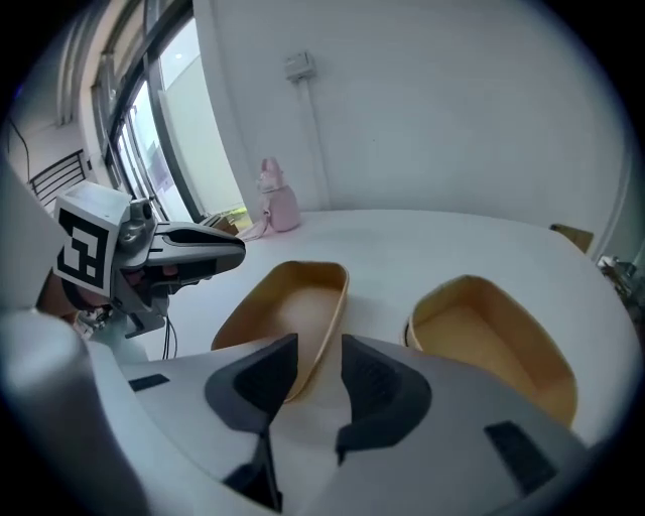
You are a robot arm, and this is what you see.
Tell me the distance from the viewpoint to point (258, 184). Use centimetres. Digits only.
37.1
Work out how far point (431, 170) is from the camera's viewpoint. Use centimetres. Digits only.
37.9
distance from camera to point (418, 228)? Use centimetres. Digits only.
32.3
